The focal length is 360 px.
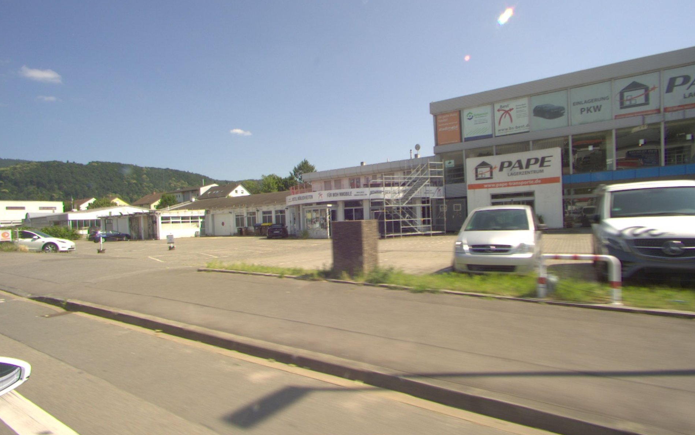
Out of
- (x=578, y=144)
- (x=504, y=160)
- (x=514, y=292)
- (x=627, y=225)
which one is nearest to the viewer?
(x=514, y=292)

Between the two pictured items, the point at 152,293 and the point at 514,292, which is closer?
the point at 514,292

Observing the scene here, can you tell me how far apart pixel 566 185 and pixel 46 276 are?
30.0 m

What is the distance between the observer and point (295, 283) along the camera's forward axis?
290 inches

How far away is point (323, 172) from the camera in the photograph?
39.9 m

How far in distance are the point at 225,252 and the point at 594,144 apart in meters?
30.4

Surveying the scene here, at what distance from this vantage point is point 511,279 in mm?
6340

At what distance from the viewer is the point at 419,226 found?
30.4 m

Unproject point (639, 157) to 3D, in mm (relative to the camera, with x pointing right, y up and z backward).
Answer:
(31393, 6150, -38758)

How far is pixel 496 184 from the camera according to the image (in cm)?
2789

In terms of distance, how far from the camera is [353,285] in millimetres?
6980

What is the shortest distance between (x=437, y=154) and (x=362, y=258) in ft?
85.1

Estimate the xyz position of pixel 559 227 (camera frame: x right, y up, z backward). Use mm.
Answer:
(15026, -722, -25404)

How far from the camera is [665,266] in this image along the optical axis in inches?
218

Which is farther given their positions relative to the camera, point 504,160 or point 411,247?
point 504,160

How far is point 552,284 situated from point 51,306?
368 inches

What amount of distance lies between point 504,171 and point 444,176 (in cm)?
646

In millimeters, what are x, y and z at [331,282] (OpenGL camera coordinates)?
(-332, -1283, -7339)

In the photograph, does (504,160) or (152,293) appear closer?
(152,293)

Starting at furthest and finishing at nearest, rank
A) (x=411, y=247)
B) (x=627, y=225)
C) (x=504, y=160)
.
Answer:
1. (x=504, y=160)
2. (x=411, y=247)
3. (x=627, y=225)

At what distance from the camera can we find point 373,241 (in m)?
7.74

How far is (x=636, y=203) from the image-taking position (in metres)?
9.30

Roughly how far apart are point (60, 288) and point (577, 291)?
35.5 ft
